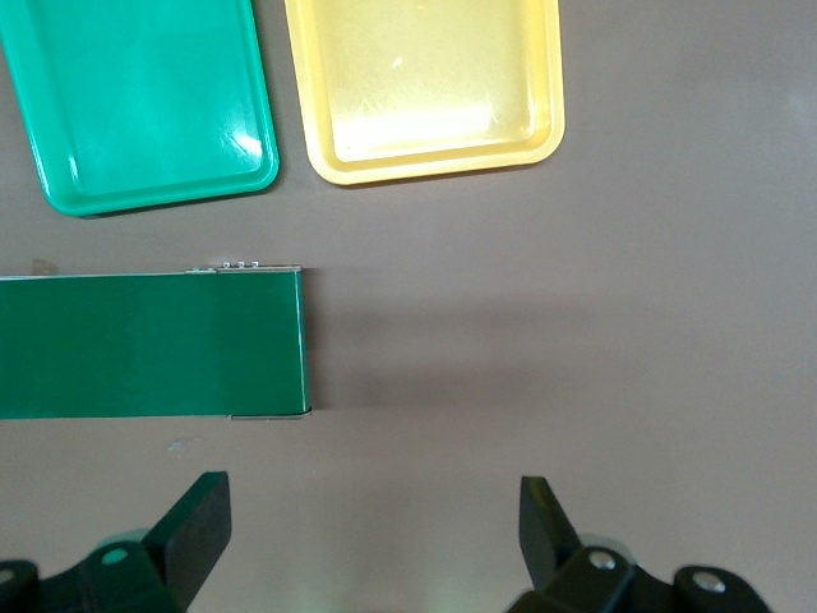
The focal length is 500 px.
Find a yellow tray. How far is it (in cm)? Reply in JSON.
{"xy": [415, 88], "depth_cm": 51.4}
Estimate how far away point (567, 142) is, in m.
0.523
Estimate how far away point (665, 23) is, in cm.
50.0
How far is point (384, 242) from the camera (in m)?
0.546
